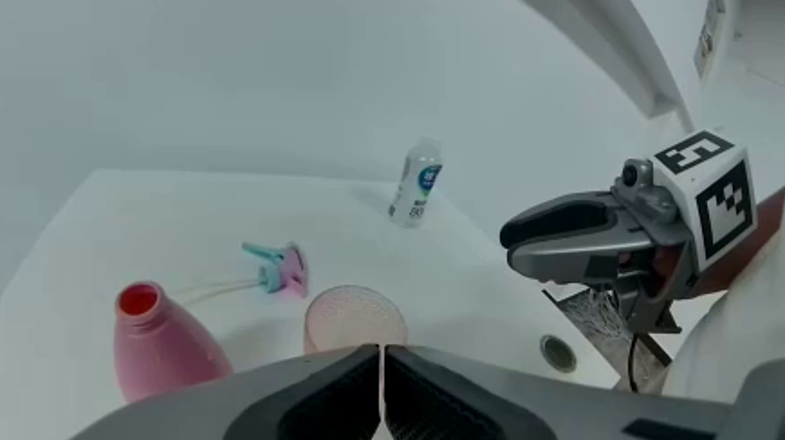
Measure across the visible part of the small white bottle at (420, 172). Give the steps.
Real size ≈ 16.5 cm
Opposite edges: (403, 223), (431, 140)
Size in the image = √((431 − 403)² + (223 − 140)²) = 88 px
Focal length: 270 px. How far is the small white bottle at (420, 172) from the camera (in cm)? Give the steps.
Depth = focal length × real size / size in the image = 270 × 16.5 / 88 = 50.6 cm
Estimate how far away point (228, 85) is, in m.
0.47
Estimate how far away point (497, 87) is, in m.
0.70
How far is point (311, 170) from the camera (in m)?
0.64
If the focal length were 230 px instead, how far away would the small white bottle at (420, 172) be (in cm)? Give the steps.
Depth = focal length × real size / size in the image = 230 × 16.5 / 88 = 43.1 cm
